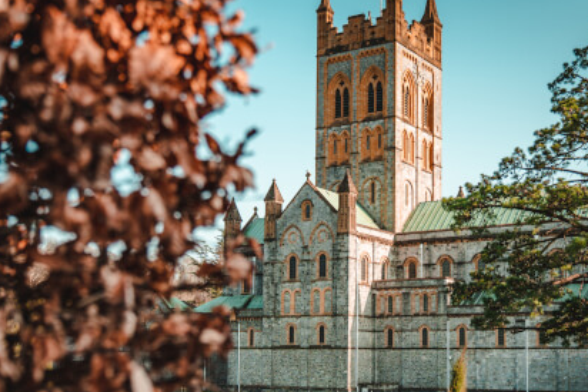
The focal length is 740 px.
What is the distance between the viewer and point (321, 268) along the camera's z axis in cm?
5798

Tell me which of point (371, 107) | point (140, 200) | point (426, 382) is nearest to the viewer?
point (140, 200)

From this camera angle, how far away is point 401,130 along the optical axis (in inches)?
2563

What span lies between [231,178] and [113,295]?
0.74 metres

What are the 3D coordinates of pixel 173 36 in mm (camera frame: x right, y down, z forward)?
(-500, -662, 3147)

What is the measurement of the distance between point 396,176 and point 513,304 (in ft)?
138

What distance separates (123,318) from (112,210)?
1.21 ft

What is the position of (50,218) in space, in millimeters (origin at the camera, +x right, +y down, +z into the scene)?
(-826, 79, 2545)

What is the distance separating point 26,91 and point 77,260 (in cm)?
60

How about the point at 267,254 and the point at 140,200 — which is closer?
the point at 140,200

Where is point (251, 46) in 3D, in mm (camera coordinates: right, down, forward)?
(-174, -622, 3142)

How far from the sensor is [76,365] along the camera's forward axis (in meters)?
2.70

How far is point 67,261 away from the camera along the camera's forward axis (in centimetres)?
256

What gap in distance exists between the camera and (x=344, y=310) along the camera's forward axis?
184 ft

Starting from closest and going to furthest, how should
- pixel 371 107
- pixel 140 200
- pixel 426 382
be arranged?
pixel 140 200 → pixel 426 382 → pixel 371 107

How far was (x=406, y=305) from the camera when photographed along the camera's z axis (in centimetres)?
5731

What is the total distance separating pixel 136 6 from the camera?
3.03 meters

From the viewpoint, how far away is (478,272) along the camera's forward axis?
2309cm

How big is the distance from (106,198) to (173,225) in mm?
316

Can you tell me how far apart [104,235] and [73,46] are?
2.07ft

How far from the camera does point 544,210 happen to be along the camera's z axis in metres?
21.4

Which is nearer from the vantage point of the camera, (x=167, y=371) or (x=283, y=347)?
(x=167, y=371)

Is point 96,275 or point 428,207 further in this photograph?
point 428,207
